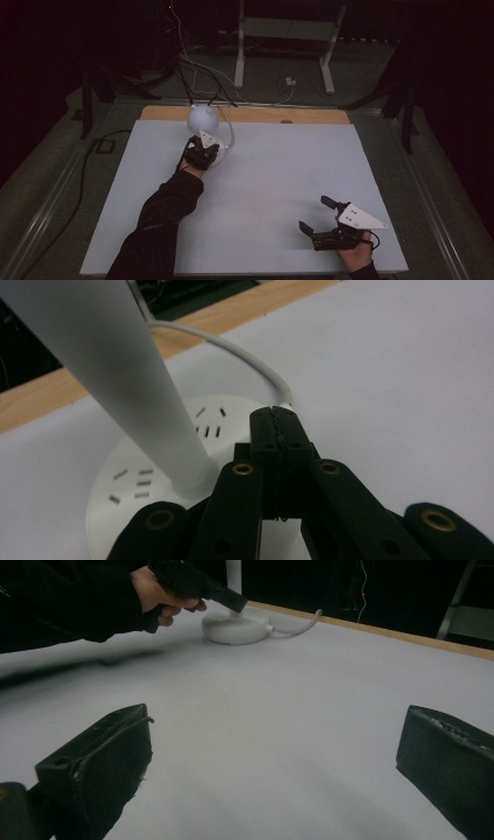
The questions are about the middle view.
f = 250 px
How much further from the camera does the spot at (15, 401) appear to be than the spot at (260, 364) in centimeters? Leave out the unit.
4.2
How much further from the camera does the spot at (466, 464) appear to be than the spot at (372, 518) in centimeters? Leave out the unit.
9.0
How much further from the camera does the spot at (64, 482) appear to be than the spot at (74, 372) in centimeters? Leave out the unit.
10.9
